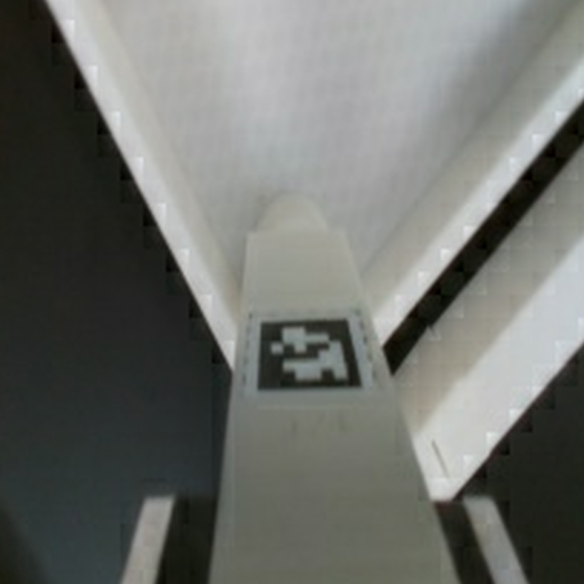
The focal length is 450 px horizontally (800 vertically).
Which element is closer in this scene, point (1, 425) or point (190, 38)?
point (190, 38)

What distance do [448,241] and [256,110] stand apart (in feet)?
0.238

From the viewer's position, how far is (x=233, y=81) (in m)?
0.164

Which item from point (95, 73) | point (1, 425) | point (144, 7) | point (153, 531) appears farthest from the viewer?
point (1, 425)

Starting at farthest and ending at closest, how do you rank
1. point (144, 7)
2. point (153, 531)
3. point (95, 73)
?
point (144, 7) → point (95, 73) → point (153, 531)

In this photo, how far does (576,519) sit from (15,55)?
25.7cm

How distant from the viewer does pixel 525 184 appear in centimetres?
18.0

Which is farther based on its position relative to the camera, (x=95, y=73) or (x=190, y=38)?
(x=190, y=38)

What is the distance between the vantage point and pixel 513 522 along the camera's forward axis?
0.208 m

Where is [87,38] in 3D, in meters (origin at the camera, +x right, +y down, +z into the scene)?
(-0.059, -0.041, 0.130)

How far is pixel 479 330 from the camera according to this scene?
168 millimetres

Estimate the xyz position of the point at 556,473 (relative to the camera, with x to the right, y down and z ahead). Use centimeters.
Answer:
(11.8, 4.6, 20.5)

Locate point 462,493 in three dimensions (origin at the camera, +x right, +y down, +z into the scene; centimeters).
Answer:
(7.6, 5.1, 20.4)

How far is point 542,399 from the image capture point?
0.197 meters

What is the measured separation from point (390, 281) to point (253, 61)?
0.218 feet

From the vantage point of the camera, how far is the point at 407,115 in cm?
17.1

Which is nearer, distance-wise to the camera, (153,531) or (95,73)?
(153,531)

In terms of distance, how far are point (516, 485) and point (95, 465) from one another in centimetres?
18.3

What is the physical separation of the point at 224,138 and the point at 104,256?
5.4 cm

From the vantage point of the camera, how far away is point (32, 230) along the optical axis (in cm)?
17.1

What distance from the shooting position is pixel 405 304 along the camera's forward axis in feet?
0.504

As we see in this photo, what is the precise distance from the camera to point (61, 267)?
0.570 feet
